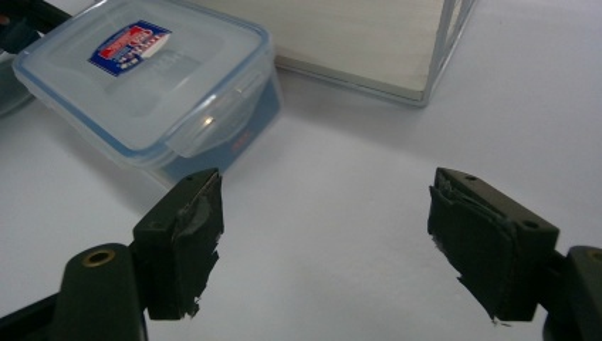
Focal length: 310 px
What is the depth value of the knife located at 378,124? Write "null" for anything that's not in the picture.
null
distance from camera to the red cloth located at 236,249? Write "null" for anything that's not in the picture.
null
Tell me the distance between the camera and the box located at 149,78. Write "null" for anything that's not in the picture.
199 mm.
